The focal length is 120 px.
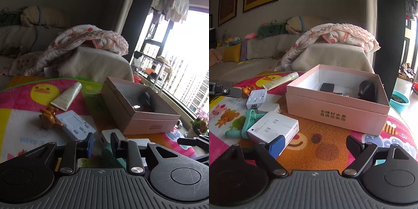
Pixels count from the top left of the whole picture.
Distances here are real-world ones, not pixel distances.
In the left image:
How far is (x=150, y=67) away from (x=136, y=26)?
1.853 meters

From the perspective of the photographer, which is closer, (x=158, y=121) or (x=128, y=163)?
(x=128, y=163)

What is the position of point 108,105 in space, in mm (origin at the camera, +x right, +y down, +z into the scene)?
(13, 4, 351)

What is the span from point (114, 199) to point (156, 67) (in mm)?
2853

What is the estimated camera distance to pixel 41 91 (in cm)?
30.5

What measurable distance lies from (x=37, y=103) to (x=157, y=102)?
39.3 cm

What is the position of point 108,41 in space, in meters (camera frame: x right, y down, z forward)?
(0.019, -0.282, 0.485)

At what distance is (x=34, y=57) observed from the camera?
21.91 inches

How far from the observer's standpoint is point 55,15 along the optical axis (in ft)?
2.438

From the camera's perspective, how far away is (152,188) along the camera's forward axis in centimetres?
4.5

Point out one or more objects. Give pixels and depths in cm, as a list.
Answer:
- cream tube (68, 97): 30.6 cm
- brown figurine (48, 116): 19.8 cm
- potted flower (202, 122): 123.6 cm
- adapter (106, 135): 22.3 cm

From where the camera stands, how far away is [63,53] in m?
0.447

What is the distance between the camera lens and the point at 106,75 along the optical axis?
1.703 ft

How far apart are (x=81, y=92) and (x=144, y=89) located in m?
0.247

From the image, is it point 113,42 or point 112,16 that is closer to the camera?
point 113,42

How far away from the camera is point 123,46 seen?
552 mm

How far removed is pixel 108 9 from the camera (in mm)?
772

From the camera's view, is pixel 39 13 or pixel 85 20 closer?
pixel 39 13
